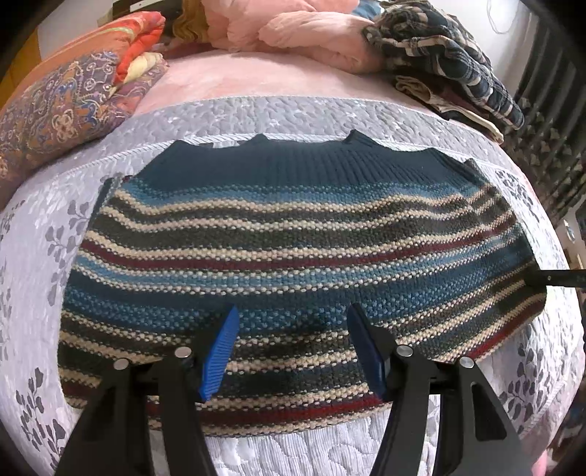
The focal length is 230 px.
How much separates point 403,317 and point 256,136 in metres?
0.253

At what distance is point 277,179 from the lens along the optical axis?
189 mm

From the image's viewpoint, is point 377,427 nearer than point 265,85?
Yes

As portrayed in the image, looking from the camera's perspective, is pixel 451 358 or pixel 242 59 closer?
pixel 451 358

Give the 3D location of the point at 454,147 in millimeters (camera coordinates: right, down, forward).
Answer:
(323, -203, 328)

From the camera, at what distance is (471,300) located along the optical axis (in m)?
0.150

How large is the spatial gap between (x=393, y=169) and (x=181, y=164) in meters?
0.218

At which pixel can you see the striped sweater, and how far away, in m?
(293, 248), 0.156 m

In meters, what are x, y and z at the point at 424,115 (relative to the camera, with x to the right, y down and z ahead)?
(0.302, -0.307, 0.383)

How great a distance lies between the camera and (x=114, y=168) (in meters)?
0.232

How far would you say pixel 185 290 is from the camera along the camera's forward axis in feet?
0.448

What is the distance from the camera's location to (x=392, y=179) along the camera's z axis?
0.649 feet

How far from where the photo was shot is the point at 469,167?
235mm

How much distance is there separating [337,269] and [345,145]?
0.557 feet

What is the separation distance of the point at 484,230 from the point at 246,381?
26.6 centimetres

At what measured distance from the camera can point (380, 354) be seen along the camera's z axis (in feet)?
0.246

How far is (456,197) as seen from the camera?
196 millimetres

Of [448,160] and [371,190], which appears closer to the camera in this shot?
[371,190]
